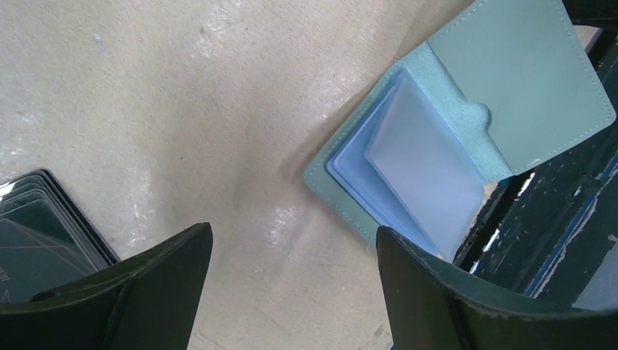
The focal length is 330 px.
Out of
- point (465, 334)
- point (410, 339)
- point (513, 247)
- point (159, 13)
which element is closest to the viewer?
point (465, 334)

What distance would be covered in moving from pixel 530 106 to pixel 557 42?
0.033m

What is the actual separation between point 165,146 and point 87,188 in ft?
0.136

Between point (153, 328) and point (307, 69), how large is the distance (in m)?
0.133

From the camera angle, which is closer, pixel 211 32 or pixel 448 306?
pixel 448 306

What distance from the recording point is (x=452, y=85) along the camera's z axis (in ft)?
0.599

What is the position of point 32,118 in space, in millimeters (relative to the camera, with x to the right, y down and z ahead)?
(-122, -25, 145)

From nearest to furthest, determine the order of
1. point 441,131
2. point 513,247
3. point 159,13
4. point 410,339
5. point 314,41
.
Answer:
point 410,339 < point 159,13 < point 314,41 < point 441,131 < point 513,247

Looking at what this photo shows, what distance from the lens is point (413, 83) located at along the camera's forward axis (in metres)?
0.181

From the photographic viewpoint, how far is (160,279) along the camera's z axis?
0.096 meters

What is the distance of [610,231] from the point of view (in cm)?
25.4

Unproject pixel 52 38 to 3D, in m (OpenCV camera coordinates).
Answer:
(-0.108, -0.058, 0.140)

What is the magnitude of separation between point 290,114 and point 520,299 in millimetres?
131

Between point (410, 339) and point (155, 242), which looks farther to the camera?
point (155, 242)

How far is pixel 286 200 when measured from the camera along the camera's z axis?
0.612 feet

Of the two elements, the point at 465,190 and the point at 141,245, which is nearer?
the point at 141,245

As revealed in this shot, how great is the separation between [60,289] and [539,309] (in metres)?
0.103

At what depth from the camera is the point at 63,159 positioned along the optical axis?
0.153 metres

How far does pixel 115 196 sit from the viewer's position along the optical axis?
0.533 ft

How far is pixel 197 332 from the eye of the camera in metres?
0.193

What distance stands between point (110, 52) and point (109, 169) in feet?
0.177

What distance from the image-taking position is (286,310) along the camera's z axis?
20.5cm

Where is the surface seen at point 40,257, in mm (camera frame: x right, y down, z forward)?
(-123, 38, 151)
